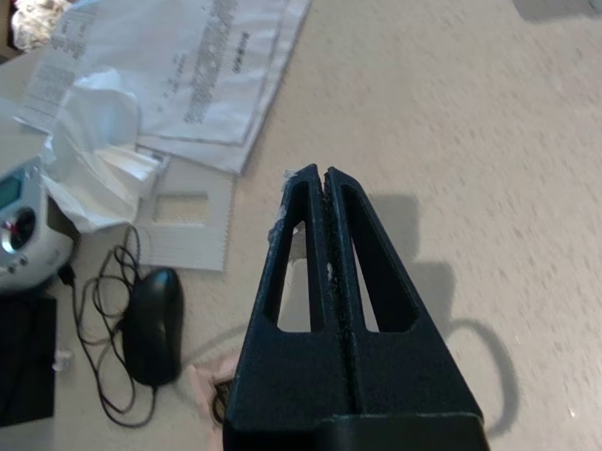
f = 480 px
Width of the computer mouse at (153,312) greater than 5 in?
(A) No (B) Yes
A
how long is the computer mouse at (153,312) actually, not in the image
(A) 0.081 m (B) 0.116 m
B
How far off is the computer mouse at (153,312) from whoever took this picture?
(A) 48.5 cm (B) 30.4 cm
A
